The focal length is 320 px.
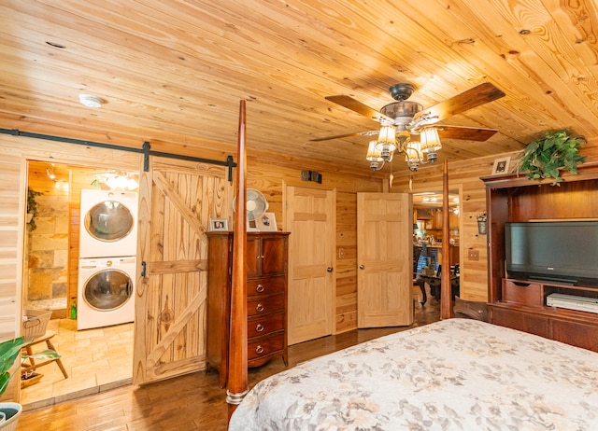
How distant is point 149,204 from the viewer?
297 centimetres

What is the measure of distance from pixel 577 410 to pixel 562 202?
2.91 meters

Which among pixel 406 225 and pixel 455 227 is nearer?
pixel 406 225

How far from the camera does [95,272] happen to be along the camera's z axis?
4.47 metres

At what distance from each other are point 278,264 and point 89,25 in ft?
7.81

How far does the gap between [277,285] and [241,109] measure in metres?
2.13

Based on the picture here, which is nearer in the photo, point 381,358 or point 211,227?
point 381,358

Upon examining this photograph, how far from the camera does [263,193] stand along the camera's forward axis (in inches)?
146

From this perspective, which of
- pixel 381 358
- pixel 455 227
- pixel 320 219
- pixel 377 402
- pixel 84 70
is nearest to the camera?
pixel 377 402

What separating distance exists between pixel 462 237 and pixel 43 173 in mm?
5932

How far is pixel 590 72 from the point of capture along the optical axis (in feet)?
5.89

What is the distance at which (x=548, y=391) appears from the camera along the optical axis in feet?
4.06

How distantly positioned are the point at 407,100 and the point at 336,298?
2.84m

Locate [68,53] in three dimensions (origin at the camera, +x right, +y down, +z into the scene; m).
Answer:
(-1.21, -0.85, 1.66)

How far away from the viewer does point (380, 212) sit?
4547 mm

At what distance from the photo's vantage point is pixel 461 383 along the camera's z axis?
129 cm

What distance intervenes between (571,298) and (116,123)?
14.6 feet

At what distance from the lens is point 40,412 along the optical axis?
244cm

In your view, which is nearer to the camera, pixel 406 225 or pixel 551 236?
pixel 551 236

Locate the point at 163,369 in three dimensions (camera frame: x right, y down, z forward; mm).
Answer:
(-1287, 1464, 2992)

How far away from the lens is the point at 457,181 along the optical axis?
4.03 meters

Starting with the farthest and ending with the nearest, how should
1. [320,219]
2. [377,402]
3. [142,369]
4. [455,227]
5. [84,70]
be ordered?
[455,227] > [320,219] > [142,369] > [84,70] > [377,402]

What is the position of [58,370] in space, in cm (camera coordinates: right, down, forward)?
(-236, 153, 310)
